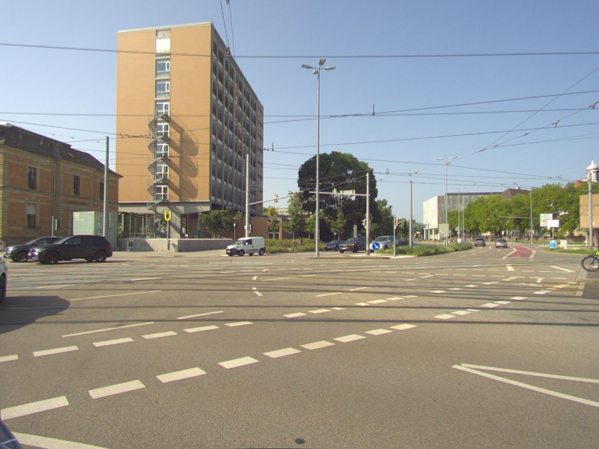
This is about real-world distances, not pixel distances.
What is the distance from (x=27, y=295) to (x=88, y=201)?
44.2 metres

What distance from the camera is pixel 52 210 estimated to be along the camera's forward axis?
4357 cm

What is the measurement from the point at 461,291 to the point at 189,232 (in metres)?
61.4

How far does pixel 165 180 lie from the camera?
208 feet

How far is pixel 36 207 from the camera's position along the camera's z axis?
41.3m

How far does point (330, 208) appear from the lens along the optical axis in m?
79.3

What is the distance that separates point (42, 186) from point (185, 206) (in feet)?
79.2

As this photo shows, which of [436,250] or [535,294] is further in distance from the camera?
[436,250]

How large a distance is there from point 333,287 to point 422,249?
26.6 meters

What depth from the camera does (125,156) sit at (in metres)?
65.3

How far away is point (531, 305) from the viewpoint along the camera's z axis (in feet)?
30.9

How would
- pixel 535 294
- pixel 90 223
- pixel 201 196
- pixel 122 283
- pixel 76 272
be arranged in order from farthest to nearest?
pixel 201 196
pixel 90 223
pixel 76 272
pixel 122 283
pixel 535 294

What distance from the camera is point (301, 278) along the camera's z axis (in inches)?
594

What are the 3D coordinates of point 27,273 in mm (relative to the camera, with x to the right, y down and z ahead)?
(-12498, 2186, 16357)

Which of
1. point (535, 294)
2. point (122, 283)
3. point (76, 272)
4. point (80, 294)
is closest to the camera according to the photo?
point (80, 294)

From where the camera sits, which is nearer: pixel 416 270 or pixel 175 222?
pixel 416 270

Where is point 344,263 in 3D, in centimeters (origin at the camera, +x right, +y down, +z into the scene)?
(287, 248, 2460)

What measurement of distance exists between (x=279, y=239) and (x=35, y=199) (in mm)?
37644

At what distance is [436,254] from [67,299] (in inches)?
1404

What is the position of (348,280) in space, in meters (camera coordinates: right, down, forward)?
(1.88, 2.11, 14.71)

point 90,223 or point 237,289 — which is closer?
point 237,289

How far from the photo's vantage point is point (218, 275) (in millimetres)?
16009

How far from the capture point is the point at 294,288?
39.9 feet
